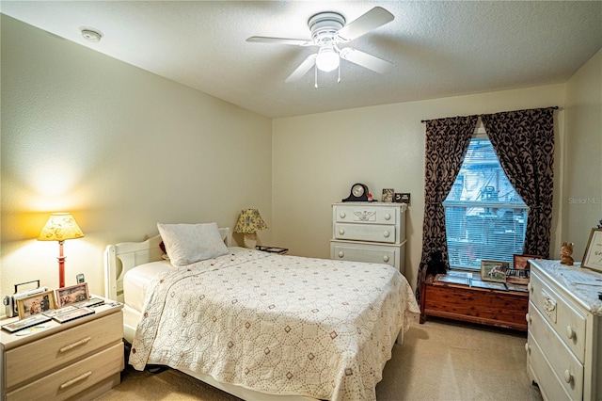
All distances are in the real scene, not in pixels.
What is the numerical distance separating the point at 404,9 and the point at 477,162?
2.34m

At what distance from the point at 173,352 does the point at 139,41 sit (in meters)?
2.30

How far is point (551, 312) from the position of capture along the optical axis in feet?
5.99

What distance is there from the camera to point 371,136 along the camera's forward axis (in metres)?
4.18

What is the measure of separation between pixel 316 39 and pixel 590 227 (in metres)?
2.69

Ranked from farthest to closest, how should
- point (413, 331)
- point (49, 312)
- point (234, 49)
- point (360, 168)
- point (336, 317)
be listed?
point (360, 168)
point (413, 331)
point (234, 49)
point (49, 312)
point (336, 317)

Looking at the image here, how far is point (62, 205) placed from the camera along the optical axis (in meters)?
2.37

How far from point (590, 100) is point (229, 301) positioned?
3.35 meters

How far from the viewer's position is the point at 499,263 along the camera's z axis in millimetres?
3373

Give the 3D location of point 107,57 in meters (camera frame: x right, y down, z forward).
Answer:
(-1.65, -1.21, 2.62)

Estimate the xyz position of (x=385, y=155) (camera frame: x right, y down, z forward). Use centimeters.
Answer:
(112, -60, 411)

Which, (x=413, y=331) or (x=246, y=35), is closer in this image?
(x=246, y=35)

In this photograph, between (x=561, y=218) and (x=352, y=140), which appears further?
(x=352, y=140)

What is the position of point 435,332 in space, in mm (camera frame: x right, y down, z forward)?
(1382, 1353, 3154)

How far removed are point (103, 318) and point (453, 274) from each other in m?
3.49

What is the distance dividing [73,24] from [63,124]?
0.72 meters

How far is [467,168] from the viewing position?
369 centimetres

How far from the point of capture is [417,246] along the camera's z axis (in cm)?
394

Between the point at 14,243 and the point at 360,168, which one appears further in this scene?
the point at 360,168

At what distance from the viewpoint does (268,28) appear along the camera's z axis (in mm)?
2154

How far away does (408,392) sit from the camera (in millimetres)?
2186

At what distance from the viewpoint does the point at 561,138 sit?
3.25m

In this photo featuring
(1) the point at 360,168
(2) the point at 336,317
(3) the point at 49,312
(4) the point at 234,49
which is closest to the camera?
(2) the point at 336,317
